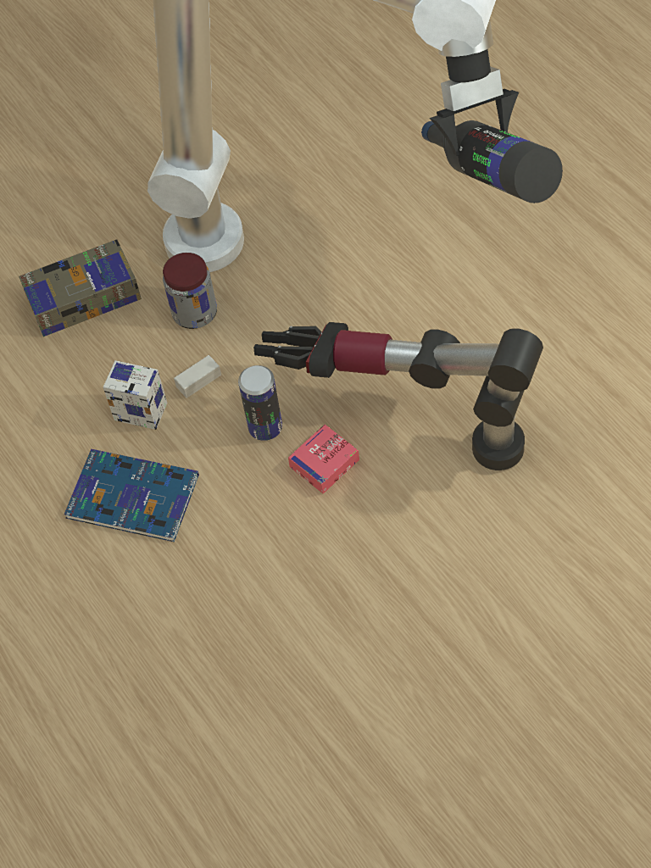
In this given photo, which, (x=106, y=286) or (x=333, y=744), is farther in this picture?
(x=106, y=286)

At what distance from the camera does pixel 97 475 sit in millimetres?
2388

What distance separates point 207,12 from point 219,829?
43.52 inches

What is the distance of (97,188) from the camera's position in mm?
2712

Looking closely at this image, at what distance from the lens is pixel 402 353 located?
2.29 metres

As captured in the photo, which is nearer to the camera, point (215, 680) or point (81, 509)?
point (215, 680)

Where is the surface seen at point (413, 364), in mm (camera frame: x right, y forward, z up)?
(126, 2276, 101)

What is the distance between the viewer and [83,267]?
100.35 inches

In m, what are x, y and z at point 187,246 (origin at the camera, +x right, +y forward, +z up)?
(-0.225, 2.584, 0.307)

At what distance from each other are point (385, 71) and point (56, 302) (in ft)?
2.46

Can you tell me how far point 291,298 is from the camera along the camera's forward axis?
255.5 cm

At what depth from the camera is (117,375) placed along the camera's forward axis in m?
2.38

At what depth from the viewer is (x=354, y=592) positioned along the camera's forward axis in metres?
2.27

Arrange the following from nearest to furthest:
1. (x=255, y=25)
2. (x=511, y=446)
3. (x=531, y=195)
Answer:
1. (x=531, y=195)
2. (x=511, y=446)
3. (x=255, y=25)

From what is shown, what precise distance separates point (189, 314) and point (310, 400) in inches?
9.49

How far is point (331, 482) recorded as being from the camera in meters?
2.35

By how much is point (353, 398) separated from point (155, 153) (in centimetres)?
62.7
